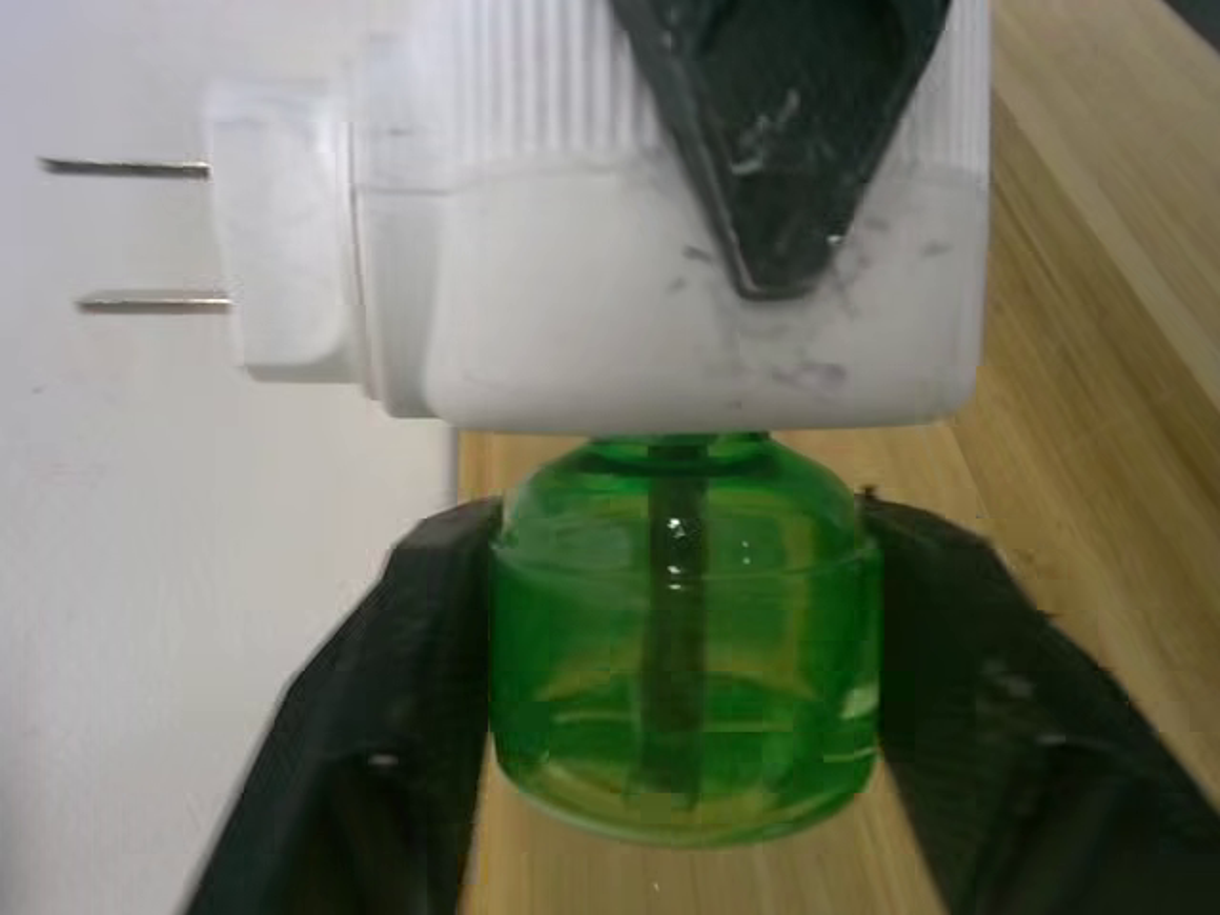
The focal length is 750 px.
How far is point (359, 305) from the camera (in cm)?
6.2
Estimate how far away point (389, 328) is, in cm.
6.2
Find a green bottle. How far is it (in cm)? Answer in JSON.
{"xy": [689, 614], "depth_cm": 6.9}
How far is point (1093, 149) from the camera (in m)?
0.231
